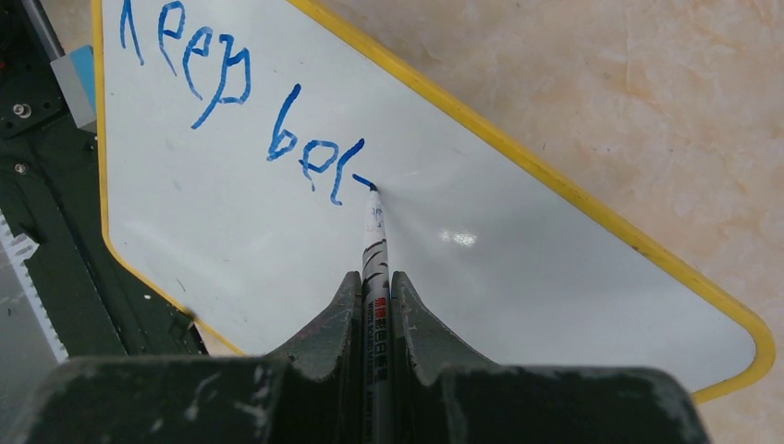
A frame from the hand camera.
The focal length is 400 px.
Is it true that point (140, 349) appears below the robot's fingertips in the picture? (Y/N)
Y
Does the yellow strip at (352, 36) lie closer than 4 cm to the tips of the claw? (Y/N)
N
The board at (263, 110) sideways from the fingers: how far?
6 cm to the left
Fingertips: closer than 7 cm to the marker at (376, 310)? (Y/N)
Y
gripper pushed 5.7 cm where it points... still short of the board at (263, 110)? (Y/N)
Y
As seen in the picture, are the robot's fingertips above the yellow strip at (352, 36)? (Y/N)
N
